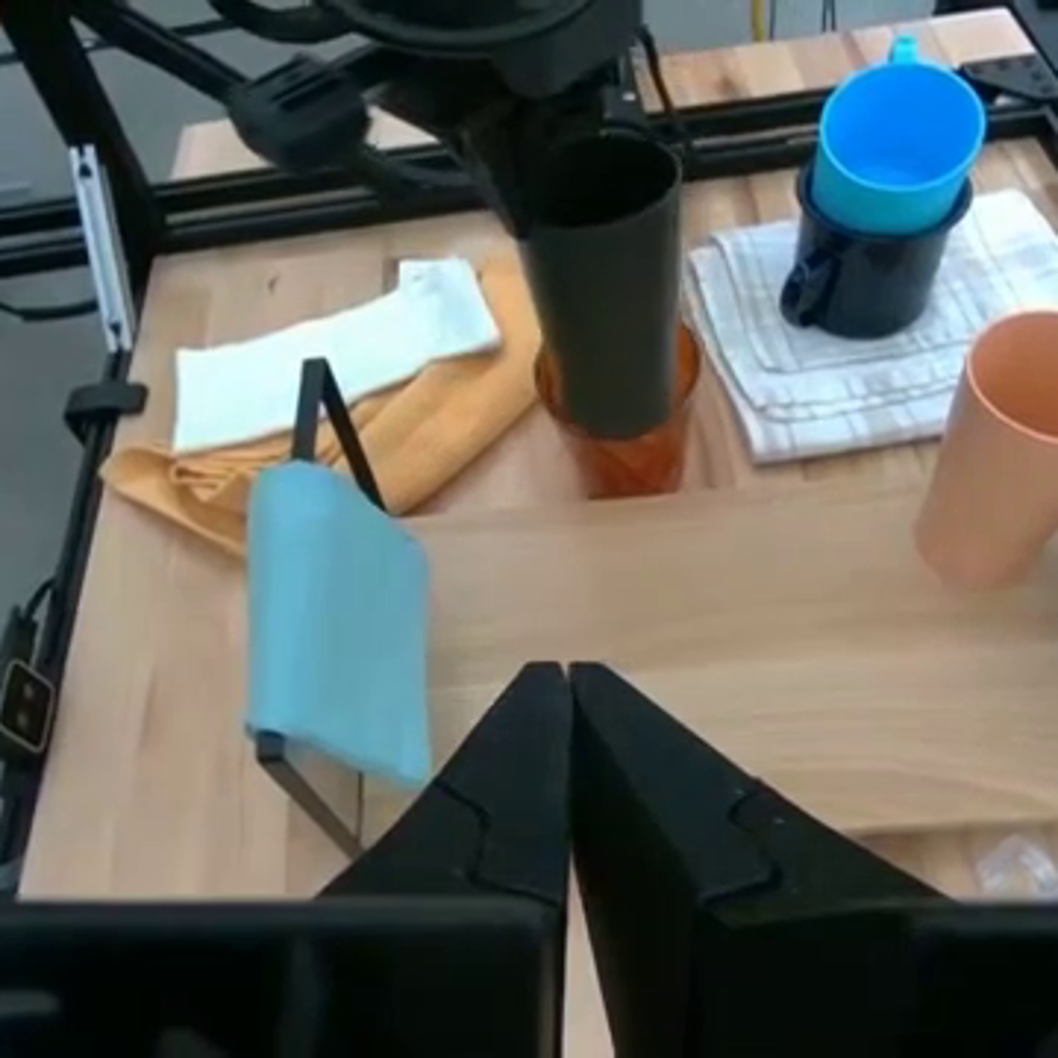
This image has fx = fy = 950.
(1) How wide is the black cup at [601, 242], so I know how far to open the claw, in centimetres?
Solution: 6.6 cm
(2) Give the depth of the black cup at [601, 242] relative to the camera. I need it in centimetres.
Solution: 39.2 cm
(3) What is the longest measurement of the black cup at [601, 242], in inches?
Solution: 5.8 in
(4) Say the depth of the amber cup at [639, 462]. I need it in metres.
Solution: 0.543 m
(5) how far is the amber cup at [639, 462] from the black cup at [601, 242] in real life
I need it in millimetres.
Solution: 175 mm
